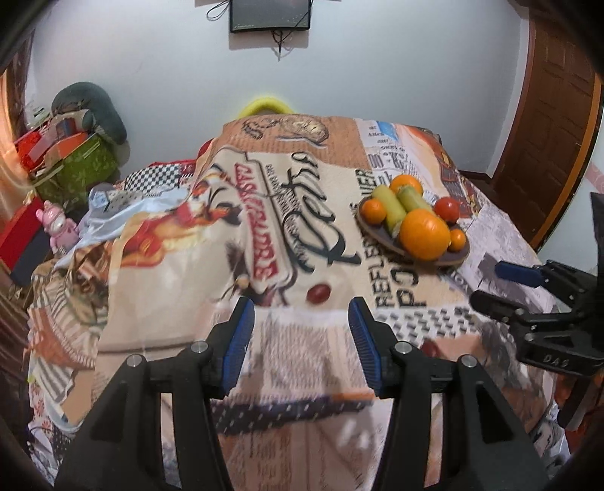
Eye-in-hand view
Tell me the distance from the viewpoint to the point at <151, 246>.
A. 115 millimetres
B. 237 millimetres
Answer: B
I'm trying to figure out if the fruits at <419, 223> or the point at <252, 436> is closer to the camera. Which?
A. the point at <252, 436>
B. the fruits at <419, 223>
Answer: A
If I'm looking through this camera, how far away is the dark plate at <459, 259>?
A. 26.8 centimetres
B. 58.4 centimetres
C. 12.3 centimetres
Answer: A
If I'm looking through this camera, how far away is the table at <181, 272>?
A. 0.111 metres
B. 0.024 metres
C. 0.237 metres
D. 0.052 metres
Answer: C
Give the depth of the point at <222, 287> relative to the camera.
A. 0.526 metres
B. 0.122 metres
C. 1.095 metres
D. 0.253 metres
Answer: D
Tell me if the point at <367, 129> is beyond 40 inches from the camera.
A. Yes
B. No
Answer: B
